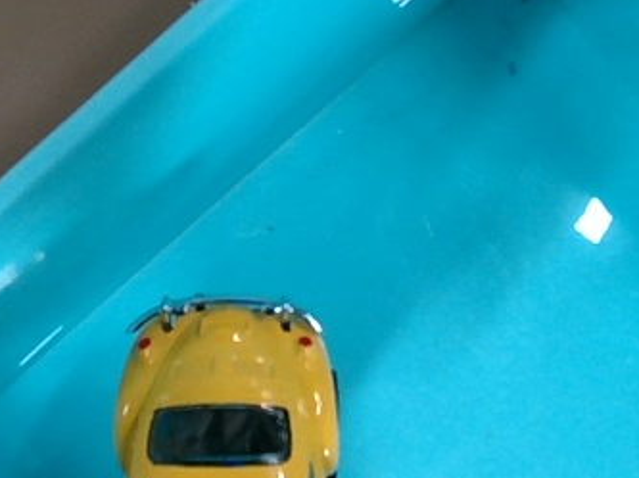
**What's the camera depth reading for point (x=148, y=273)?
1. 0.210 m
2. 0.100 m**
1

**What's the camera depth reading for point (x=588, y=89)?
1. 0.215 m
2. 0.112 m
3. 0.058 m**
1

**What's the camera depth reading for point (x=449, y=373)?
1. 0.060 m
2. 0.032 m
3. 0.211 m
4. 0.112 m**
3

**What's the camera depth reading for point (x=565, y=156)?
1. 0.214 m
2. 0.408 m**
1

**What's the camera depth reading for point (x=528, y=70)?
1. 0.215 m
2. 0.471 m
3. 0.098 m
4. 1.030 m**
1

